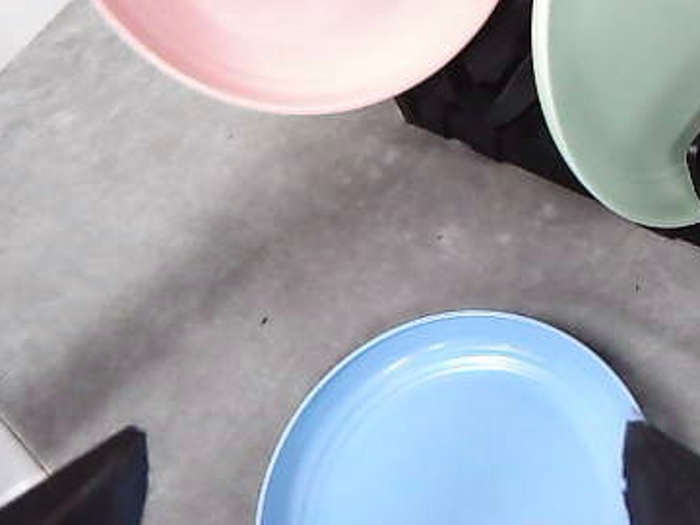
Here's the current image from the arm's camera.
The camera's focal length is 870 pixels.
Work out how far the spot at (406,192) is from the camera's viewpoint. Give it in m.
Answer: 0.56
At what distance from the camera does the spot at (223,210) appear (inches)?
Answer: 25
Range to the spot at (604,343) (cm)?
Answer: 45
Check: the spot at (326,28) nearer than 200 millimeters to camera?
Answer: no
